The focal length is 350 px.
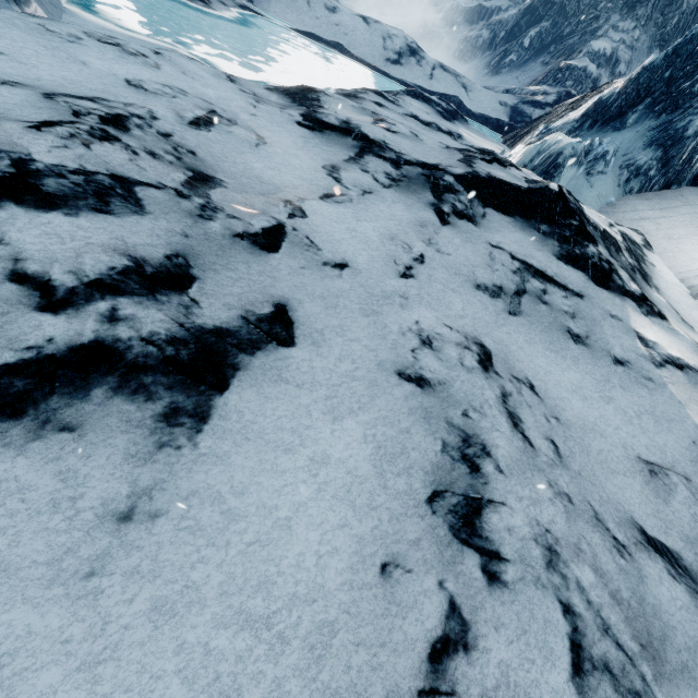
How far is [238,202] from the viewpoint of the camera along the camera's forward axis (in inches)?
178

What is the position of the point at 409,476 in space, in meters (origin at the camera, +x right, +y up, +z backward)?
(0.51, -1.08, -2.96)

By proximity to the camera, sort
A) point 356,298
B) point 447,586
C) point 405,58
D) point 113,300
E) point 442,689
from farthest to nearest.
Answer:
point 405,58 > point 356,298 > point 113,300 > point 447,586 > point 442,689

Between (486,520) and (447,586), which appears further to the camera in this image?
(486,520)

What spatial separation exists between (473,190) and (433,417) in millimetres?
6795

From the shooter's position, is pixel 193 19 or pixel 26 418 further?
pixel 193 19

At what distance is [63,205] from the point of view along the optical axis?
312 centimetres

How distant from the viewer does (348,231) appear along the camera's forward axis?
539 cm

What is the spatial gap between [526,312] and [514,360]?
1537 mm

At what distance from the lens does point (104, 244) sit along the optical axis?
120 inches

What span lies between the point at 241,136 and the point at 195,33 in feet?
43.1

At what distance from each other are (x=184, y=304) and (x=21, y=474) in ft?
5.37

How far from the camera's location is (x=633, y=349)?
6293mm

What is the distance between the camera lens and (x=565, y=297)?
22.0ft

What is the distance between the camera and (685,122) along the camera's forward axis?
50.1ft

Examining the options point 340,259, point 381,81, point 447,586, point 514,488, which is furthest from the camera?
point 381,81

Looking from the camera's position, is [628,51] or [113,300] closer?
[113,300]

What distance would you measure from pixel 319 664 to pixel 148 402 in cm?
196

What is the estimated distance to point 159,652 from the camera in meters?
1.77

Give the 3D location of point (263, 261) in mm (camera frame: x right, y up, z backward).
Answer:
(-990, 1015, -4035)

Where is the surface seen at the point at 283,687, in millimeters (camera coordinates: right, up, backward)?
(-346, -1776, -1830)

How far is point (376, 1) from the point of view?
225ft

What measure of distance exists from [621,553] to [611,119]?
2164 cm
